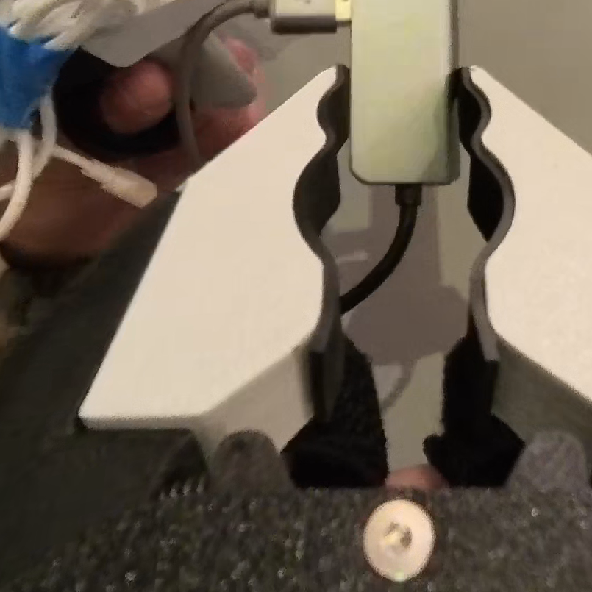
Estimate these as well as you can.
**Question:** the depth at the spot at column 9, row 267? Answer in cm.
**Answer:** 29.4cm

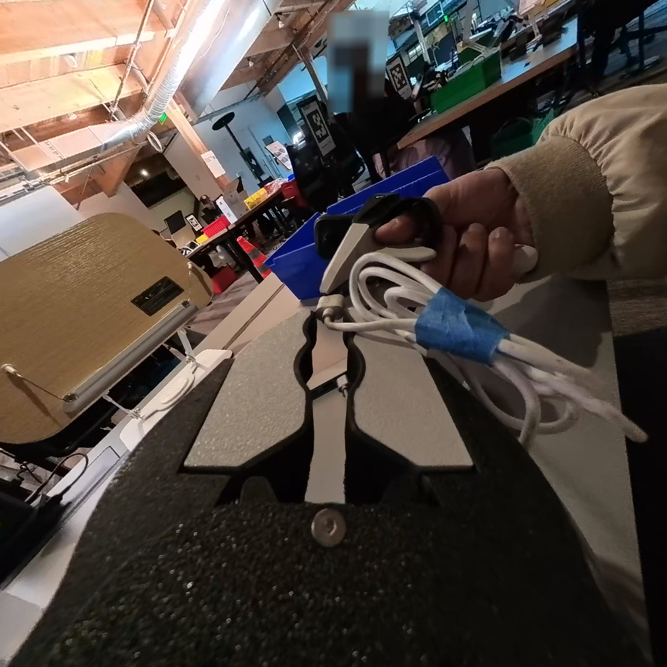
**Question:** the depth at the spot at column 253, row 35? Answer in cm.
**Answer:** 376.4cm

